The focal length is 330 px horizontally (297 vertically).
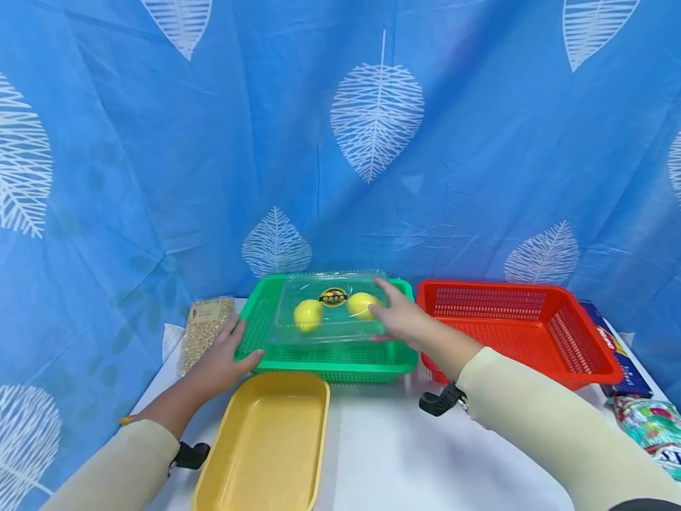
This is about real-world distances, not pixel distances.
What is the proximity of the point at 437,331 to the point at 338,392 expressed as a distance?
0.930 feet

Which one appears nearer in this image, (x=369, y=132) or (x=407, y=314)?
(x=407, y=314)

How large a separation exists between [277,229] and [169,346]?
0.351 meters

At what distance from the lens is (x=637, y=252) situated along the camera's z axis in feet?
2.159

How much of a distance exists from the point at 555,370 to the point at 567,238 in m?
0.312

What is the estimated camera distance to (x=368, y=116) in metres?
0.578

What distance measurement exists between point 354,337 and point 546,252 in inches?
19.11

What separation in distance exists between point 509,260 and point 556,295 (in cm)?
13.3

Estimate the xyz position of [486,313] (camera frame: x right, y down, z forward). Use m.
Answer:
(0.360, 0.159, 0.787)

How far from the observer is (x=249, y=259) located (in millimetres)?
805

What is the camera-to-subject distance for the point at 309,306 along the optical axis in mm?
642

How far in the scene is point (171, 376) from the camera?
690 mm

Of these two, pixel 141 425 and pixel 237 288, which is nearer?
pixel 141 425

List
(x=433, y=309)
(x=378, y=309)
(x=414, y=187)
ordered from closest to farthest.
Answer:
(x=378, y=309)
(x=414, y=187)
(x=433, y=309)

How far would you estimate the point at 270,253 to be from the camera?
784 mm

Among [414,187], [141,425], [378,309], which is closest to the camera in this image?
[141,425]

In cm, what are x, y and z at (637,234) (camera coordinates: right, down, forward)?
(62.8, -4.9, 64.3)

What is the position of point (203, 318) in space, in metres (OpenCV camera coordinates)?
(-0.294, 0.152, 0.756)

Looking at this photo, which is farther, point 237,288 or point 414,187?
point 237,288

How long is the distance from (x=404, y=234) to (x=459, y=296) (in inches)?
8.23

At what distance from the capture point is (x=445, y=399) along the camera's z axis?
434 mm

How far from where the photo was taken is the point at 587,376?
567 mm

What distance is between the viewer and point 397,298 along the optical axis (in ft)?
1.845
